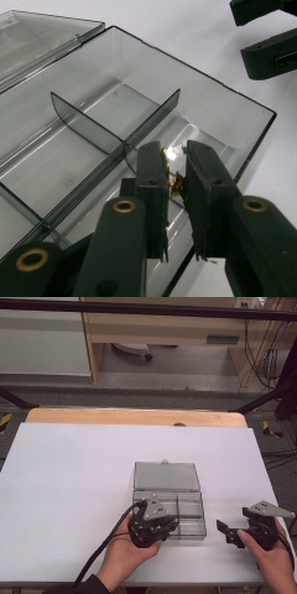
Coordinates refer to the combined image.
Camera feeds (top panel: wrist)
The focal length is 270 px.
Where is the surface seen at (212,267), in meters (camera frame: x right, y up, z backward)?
(0.034, -0.064, -0.143)

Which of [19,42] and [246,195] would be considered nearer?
[246,195]

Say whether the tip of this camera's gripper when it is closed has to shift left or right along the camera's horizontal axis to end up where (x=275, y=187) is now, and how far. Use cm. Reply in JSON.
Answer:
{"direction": "right", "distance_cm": 7.5}

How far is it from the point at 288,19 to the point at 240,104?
0.221 m

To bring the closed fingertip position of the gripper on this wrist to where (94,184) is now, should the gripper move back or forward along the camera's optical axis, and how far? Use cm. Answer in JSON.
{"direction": "forward", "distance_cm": 4.2}

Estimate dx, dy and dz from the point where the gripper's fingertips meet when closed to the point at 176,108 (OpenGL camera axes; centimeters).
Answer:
(1.2, 3.8, -9.1)

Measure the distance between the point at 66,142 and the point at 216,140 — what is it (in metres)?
0.105

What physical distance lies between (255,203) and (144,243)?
3.2 cm

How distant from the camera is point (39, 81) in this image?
0.667 ft

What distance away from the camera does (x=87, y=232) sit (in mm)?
145

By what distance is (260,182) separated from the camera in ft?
0.584

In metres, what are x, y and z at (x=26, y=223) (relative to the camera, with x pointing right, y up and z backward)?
(-0.066, -0.041, -0.144)

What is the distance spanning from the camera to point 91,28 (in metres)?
0.254

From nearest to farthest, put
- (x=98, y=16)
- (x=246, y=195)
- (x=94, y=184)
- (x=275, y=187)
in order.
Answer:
(x=246, y=195)
(x=94, y=184)
(x=275, y=187)
(x=98, y=16)

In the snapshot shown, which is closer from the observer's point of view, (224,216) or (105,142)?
(224,216)

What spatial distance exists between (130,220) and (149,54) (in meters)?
0.142

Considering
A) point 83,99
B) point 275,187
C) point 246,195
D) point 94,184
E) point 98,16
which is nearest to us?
point 246,195

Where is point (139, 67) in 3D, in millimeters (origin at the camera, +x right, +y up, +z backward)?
(-7, 59, -195)

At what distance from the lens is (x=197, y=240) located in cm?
8.3

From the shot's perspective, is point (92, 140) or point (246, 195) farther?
point (92, 140)

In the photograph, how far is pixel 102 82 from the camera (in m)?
0.214

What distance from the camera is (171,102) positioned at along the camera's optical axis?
18.3 centimetres

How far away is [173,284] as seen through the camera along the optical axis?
97mm

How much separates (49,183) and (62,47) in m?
0.083

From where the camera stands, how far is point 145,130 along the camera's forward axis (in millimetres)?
174

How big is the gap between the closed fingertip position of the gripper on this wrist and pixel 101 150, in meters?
0.075
